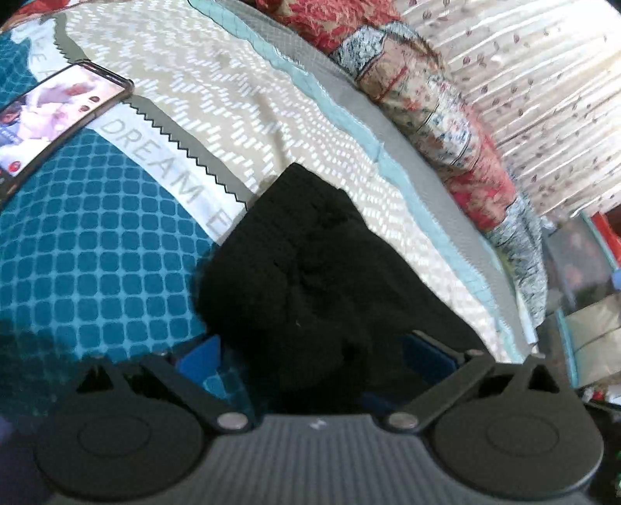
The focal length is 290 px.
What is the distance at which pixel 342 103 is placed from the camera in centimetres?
44.4

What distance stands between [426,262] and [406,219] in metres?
0.068

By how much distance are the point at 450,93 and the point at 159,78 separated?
2.799 ft

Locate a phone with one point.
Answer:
(51,113)

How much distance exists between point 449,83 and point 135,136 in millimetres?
961

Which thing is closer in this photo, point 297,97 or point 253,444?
point 253,444

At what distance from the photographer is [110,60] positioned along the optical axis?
0.152 meters

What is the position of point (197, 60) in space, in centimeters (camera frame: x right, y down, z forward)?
(-12.7, -21.7, 22.8)

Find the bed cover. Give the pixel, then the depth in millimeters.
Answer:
[97, 253], 105 millimeters

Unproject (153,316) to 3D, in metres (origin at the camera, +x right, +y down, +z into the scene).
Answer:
(-0.075, 0.023, 0.116)

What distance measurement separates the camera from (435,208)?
0.542 metres

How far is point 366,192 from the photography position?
0.343 meters

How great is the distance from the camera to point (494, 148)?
75.0 cm

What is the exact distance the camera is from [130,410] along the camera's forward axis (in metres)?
0.054

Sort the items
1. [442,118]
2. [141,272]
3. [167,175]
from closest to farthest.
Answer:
[141,272] → [167,175] → [442,118]

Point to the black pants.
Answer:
(311, 272)

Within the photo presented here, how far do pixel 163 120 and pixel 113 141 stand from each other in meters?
0.048

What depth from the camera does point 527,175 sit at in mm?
1151

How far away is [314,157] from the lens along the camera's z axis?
0.910 ft

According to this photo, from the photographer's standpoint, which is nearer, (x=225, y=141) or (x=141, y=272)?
(x=141, y=272)
